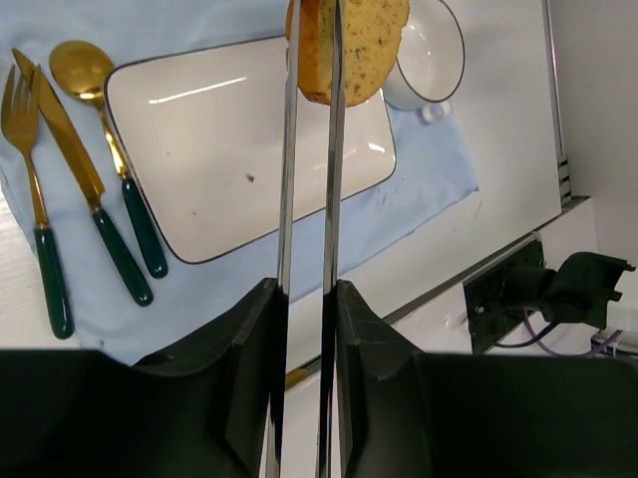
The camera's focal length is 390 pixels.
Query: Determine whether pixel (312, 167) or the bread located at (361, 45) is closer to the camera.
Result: The bread located at (361, 45).
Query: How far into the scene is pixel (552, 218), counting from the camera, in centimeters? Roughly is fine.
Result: 66 centimeters.
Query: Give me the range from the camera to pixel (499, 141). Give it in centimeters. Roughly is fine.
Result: 56 centimeters.
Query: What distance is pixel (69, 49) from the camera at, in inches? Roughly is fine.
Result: 11 inches.
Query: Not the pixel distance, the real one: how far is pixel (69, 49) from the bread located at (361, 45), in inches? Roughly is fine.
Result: 8 inches.
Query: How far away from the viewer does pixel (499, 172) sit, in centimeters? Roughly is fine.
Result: 57 centimeters.
